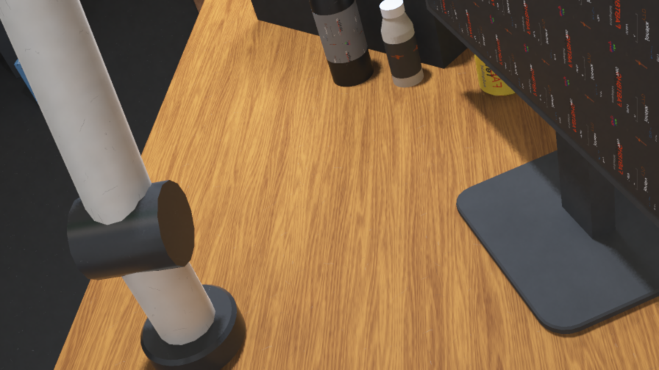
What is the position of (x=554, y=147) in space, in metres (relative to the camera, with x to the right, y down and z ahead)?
(0.255, -0.043, 0.863)

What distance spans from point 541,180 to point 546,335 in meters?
0.197

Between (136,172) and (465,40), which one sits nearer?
(136,172)

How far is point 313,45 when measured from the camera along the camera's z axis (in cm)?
118.2

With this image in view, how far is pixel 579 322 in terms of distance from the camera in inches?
26.29

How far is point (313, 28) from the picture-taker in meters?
1.198

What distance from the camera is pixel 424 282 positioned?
0.762 metres

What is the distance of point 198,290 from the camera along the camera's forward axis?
0.725 m

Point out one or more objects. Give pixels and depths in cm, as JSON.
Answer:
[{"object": "bottle", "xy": [400, 45], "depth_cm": 98.6}]

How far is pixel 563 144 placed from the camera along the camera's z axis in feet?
2.327

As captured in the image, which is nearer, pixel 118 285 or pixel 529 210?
pixel 529 210

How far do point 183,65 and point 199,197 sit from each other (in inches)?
14.11

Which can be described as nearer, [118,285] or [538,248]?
[538,248]

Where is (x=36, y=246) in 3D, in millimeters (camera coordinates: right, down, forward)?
(-899, 188, 2330)

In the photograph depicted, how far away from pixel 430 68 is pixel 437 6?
18.4cm

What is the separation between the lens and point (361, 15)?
1.091 meters

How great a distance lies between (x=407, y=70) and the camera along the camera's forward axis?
1011 millimetres

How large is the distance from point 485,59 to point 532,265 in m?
0.221
